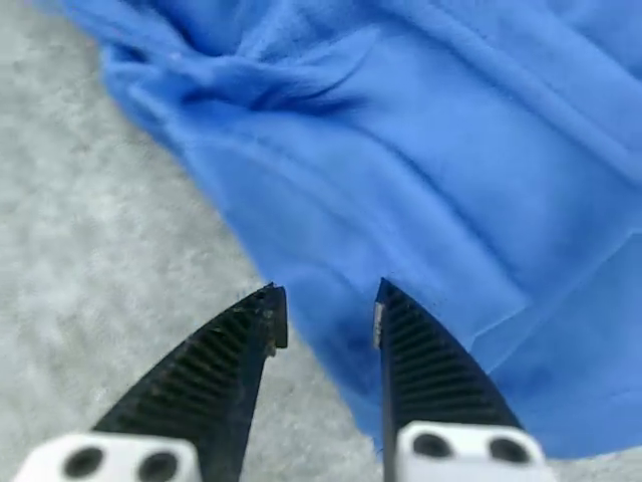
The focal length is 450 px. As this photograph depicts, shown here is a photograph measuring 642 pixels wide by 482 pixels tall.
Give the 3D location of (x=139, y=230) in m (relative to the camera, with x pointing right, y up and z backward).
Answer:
(-0.055, 0.001, -0.143)

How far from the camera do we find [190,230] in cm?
14.4

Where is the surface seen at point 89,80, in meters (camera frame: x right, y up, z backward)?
(-0.061, 0.042, -0.123)

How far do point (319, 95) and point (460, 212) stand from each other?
0.052 m

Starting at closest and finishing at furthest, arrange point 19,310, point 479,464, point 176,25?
point 479,464 → point 176,25 → point 19,310

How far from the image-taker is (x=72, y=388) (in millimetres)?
170

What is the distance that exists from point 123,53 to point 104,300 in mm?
82

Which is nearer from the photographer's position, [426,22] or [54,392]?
[426,22]

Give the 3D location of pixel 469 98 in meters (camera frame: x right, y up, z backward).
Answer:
(0.041, 0.036, -0.122)

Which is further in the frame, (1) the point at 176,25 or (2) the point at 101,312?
(2) the point at 101,312

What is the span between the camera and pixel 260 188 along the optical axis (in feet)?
0.416

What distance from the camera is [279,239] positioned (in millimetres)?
136

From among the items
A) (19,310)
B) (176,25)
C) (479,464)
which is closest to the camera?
(479,464)

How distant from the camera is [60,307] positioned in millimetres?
155

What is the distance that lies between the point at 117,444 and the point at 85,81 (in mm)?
95

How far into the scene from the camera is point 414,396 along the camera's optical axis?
8.9 cm

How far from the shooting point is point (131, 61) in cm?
11.3

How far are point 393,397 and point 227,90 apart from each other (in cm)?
8.3

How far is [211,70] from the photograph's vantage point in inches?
4.44

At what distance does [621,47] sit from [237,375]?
0.126m

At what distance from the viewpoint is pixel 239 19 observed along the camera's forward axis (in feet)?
0.375

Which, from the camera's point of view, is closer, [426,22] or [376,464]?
[426,22]

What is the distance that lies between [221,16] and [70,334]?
0.118 m
